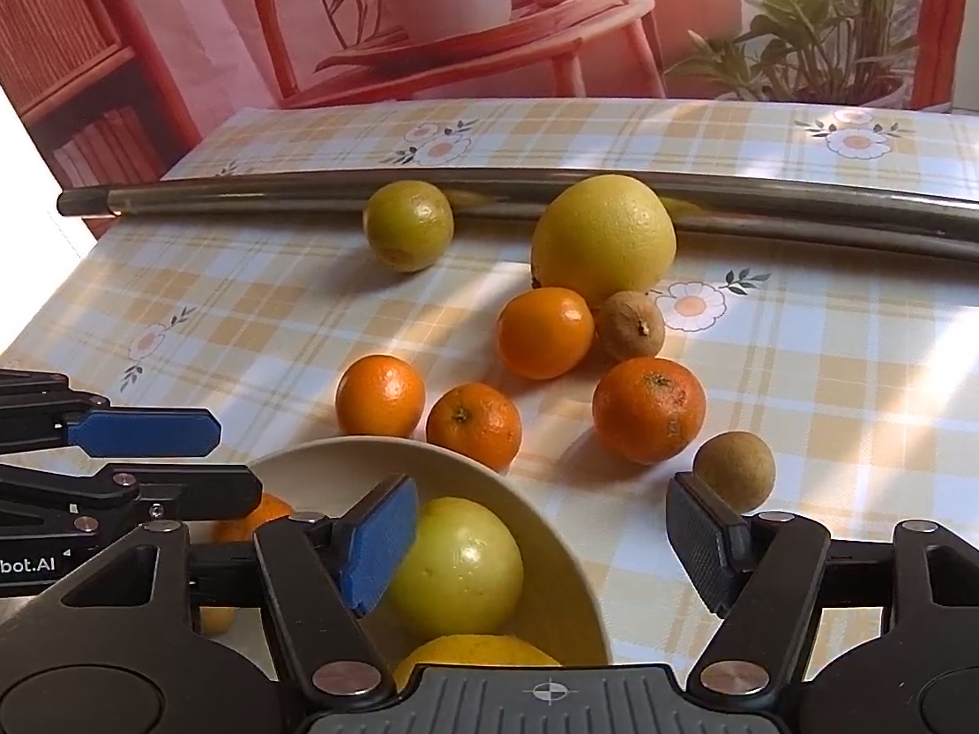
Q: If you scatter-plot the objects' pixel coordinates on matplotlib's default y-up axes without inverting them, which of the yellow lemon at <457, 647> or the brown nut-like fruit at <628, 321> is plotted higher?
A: the yellow lemon
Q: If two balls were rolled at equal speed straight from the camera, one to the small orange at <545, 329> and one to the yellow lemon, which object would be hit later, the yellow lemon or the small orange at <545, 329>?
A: the small orange
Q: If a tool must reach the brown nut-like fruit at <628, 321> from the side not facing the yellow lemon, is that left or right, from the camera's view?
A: right
